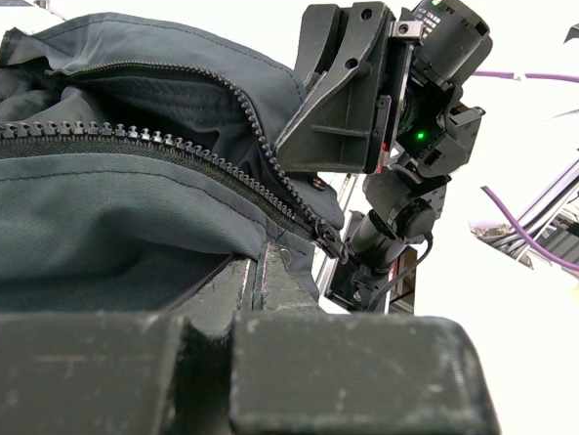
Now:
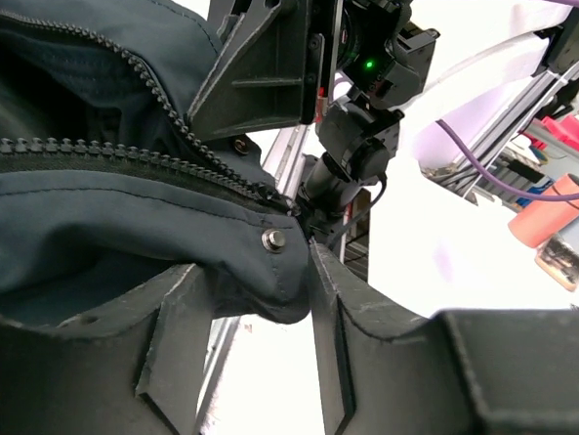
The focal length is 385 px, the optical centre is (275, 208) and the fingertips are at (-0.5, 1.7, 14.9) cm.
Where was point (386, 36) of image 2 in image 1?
[438, 111]
